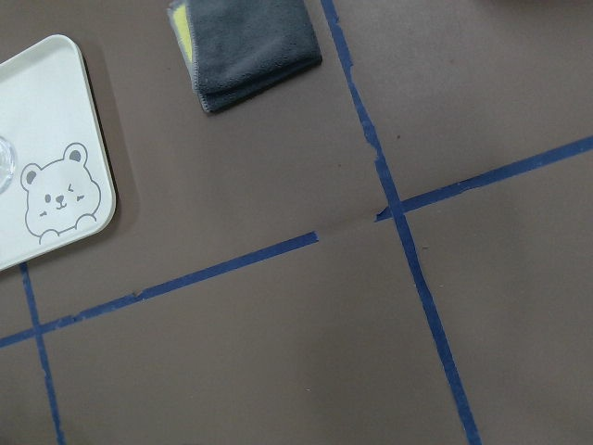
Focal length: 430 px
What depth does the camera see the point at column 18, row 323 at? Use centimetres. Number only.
46.8
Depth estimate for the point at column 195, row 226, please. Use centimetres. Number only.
41.3
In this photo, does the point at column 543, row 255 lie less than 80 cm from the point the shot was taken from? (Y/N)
Y
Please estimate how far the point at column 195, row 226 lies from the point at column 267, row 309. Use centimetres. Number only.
10.6
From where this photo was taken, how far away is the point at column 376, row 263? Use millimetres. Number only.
362
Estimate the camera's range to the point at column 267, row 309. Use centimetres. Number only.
38.8
